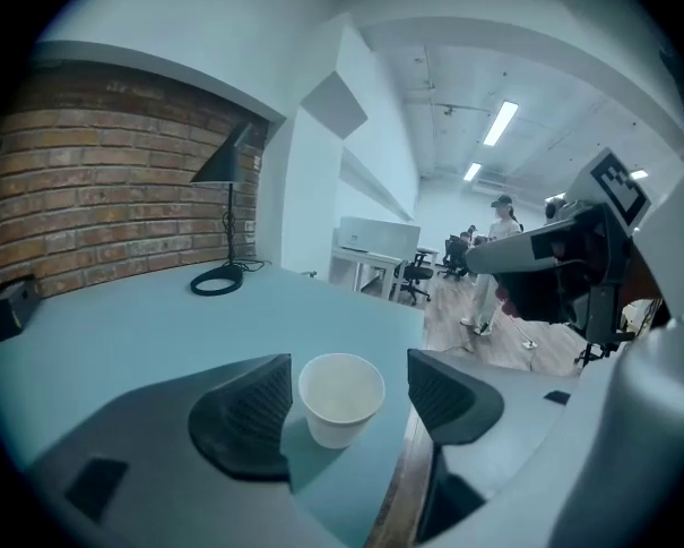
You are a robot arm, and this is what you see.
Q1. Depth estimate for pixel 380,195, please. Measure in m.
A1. 2.26

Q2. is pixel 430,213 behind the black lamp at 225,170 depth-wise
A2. yes

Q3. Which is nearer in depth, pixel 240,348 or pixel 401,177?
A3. pixel 240,348

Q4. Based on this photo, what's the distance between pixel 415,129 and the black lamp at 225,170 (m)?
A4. 3.85

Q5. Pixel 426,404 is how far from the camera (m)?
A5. 0.07

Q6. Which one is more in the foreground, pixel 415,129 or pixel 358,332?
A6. pixel 358,332

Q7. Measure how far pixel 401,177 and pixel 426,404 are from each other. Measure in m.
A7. 3.15

